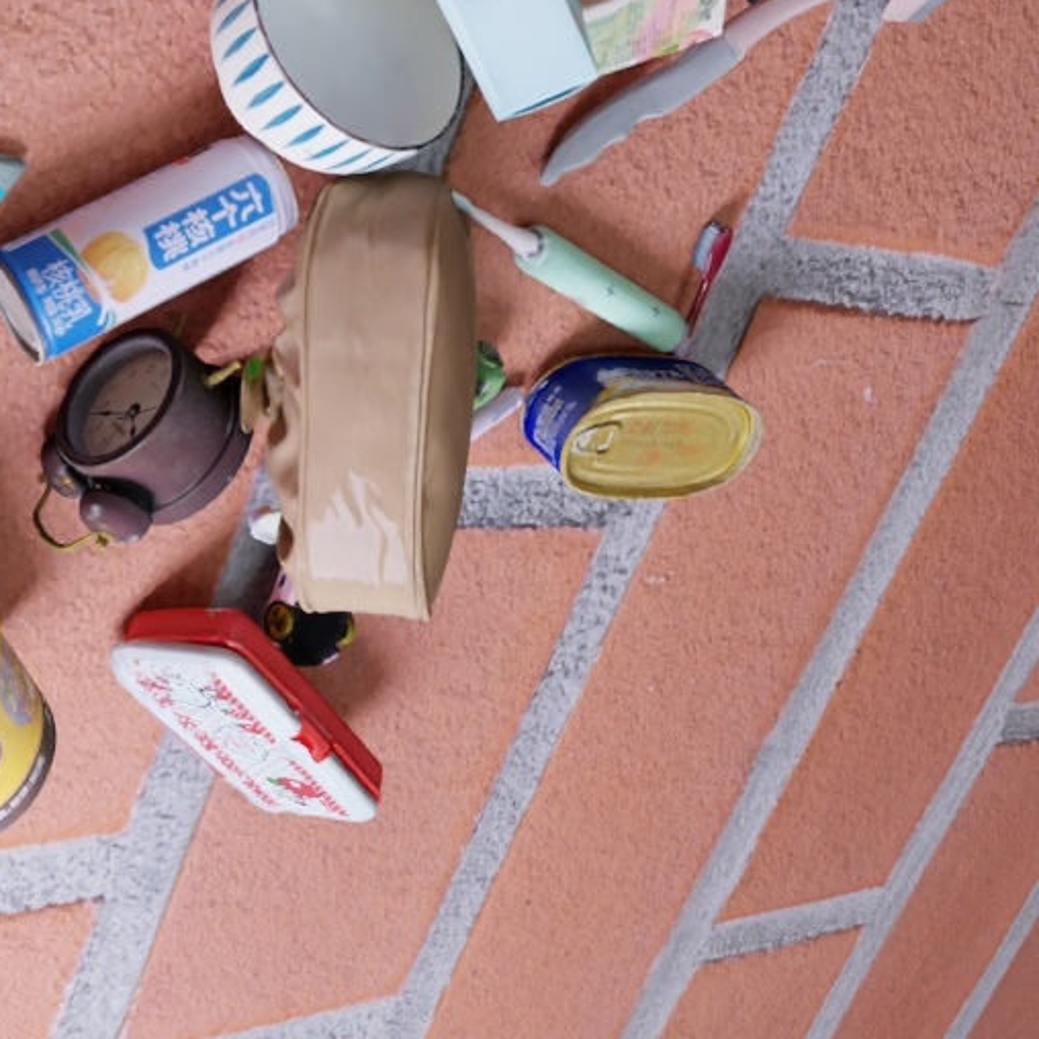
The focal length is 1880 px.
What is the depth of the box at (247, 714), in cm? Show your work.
Endpoints: (142, 610), (369, 820)
Physical size ≈ 16.8 cm
Apparent size = √((369 - 142)² + (820 - 610)²) = 309 px
Distance = focal length · physical size / apparent size = 1880 · 16.8 / 309 = 102.2 cm
